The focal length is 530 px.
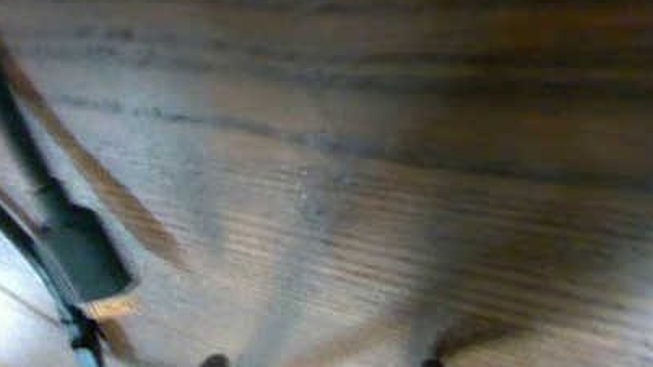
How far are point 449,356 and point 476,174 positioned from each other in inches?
1.71

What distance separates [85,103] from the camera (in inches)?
4.19

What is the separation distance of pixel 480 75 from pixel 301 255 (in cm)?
5.4

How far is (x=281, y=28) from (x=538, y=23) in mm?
33

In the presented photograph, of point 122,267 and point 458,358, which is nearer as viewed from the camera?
point 458,358

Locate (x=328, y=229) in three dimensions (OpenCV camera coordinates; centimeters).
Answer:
(0.0, 0.8, 9.2)

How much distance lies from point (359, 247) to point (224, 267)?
4.1 cm

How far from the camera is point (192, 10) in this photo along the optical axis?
7.7 centimetres

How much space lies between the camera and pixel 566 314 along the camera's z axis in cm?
7.6

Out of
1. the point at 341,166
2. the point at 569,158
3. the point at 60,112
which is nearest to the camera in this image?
the point at 569,158

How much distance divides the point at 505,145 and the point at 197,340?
0.399ft

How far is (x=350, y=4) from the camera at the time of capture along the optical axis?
6.3 cm

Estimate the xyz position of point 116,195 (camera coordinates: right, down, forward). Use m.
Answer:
(-0.050, 0.003, 0.124)

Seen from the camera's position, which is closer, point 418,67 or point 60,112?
point 418,67

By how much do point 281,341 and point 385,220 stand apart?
0.060 m

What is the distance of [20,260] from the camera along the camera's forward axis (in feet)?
0.627

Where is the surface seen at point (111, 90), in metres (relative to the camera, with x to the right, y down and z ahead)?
(-0.040, -0.017, 0.099)

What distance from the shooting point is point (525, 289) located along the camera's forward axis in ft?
0.253

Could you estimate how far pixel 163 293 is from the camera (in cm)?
14.7

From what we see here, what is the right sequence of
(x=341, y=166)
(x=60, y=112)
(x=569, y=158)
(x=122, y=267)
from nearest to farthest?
(x=569, y=158) < (x=341, y=166) < (x=60, y=112) < (x=122, y=267)

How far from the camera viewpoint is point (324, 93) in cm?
7.4

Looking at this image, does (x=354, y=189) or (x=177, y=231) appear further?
(x=177, y=231)

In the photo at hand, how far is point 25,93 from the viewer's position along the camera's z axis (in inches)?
4.57
